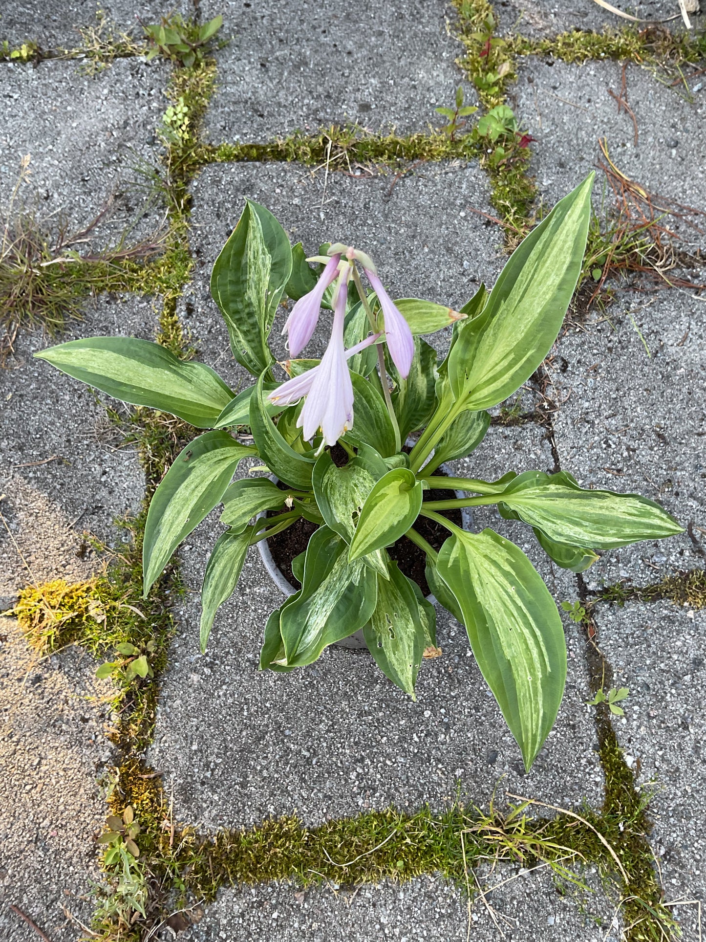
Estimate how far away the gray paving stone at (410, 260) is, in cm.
76.9
